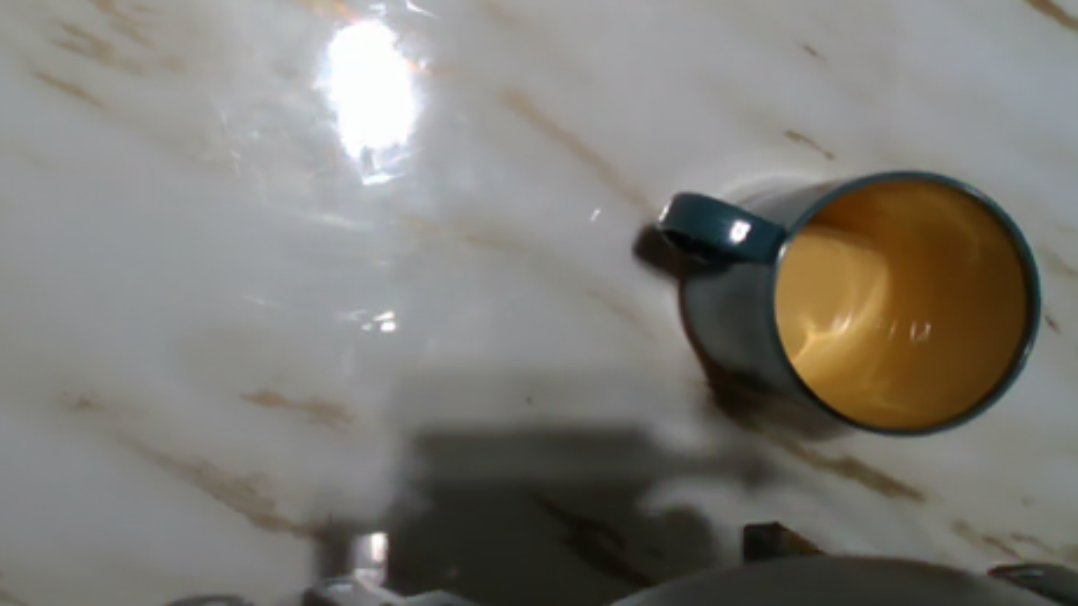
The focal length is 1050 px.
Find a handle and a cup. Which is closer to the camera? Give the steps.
Handle: at (714, 230), depth: about 34.0 cm
Cup: at (861, 288), depth: about 42.0 cm
Compare the depths: 34.0 < 42.0
Closer to the camera: handle
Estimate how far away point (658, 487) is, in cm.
43.0
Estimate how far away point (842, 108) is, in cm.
42.0
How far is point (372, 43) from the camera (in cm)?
41.8
